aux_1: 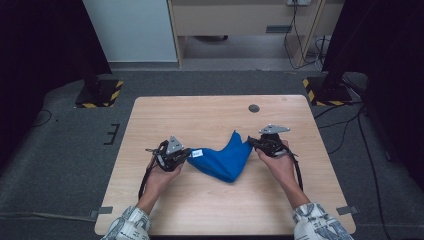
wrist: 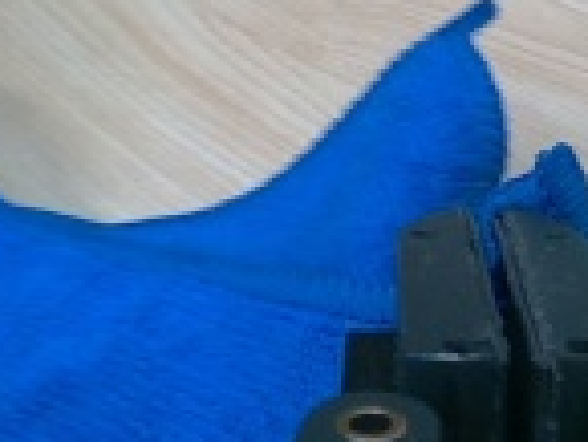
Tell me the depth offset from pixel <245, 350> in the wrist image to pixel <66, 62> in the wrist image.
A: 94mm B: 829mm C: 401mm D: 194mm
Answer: A
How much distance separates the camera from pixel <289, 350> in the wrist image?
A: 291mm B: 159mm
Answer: B
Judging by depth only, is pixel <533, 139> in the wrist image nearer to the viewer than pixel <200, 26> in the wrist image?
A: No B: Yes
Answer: B
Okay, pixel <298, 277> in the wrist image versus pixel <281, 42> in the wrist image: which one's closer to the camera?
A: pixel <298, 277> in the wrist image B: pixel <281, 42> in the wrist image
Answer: A
